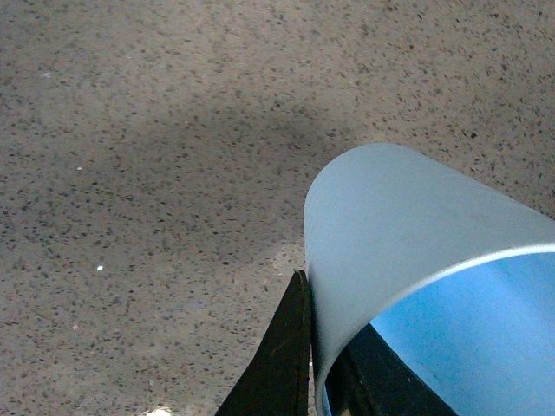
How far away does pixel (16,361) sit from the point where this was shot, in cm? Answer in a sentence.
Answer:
The camera is separated from pixel (16,361) by 17.9 cm.
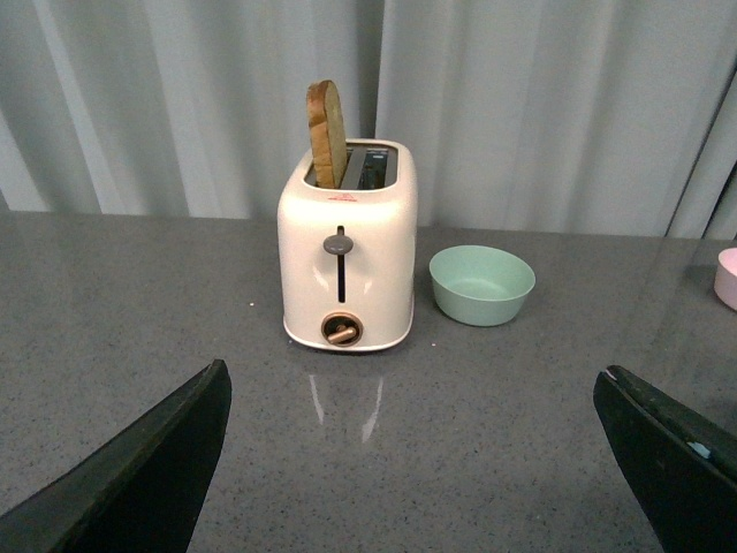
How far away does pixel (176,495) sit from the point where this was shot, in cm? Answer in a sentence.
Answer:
The camera is separated from pixel (176,495) by 7.9 cm.
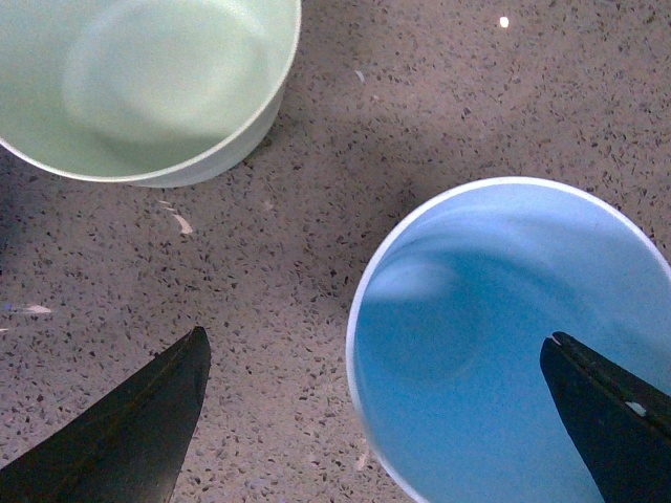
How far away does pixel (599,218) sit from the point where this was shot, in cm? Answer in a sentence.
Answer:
The camera is separated from pixel (599,218) by 9.7 cm.
